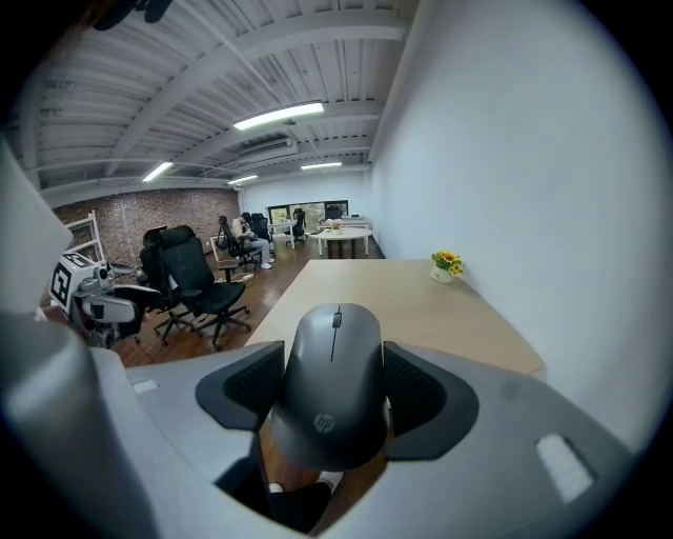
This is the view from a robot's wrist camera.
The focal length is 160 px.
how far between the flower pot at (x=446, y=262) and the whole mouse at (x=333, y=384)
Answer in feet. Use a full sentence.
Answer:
The flower pot at (x=446, y=262) and the whole mouse at (x=333, y=384) sit about 3.0 feet from each other.
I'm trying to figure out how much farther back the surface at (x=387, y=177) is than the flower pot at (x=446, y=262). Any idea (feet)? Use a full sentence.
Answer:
The difference in camera distance, the surface at (x=387, y=177) minus the flower pot at (x=446, y=262), is 6.8 feet.
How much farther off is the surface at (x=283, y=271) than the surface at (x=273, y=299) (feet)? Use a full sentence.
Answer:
Along the optical axis, the surface at (x=283, y=271) is offset behind the surface at (x=273, y=299) by 3.5 feet.
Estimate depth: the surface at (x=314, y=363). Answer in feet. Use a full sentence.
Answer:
The camera is separated from the surface at (x=314, y=363) by 0.3 feet.
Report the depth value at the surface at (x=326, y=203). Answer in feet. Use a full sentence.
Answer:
The surface at (x=326, y=203) appears at a camera distance of 20.8 feet.
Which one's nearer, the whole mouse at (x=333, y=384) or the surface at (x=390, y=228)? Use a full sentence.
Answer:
Out of the whole mouse at (x=333, y=384) and the surface at (x=390, y=228), closest to the camera is the whole mouse at (x=333, y=384).
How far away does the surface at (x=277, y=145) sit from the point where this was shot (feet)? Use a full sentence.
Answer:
The surface at (x=277, y=145) appears at a camera distance of 11.3 feet.
